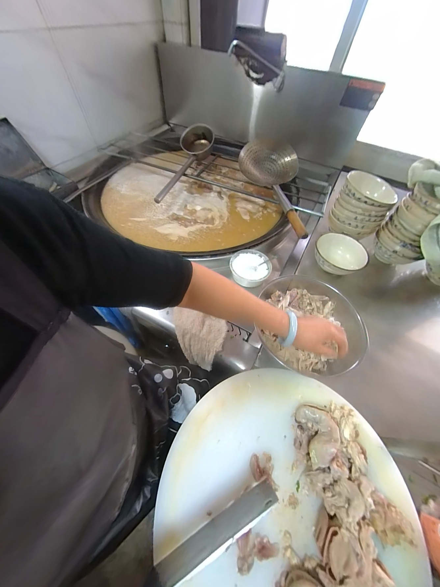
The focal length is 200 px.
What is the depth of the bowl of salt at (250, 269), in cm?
68.1
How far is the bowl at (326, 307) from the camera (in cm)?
51.8
